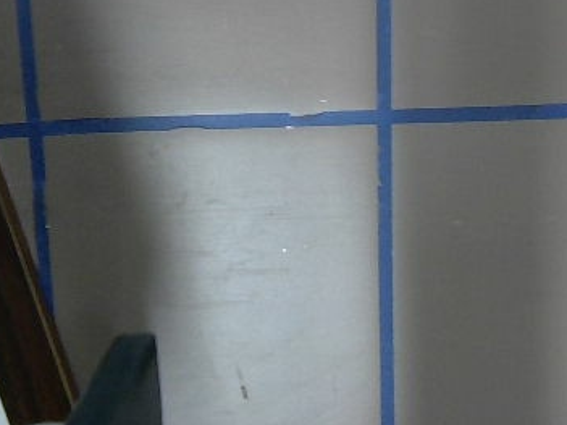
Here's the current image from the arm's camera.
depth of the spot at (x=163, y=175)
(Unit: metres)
0.520
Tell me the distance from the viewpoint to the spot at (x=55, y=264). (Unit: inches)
21.2
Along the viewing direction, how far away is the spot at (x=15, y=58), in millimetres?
512
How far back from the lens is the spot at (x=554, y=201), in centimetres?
49.9
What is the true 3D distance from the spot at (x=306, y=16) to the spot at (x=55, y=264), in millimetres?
243
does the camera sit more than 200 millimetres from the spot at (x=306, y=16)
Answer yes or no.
yes
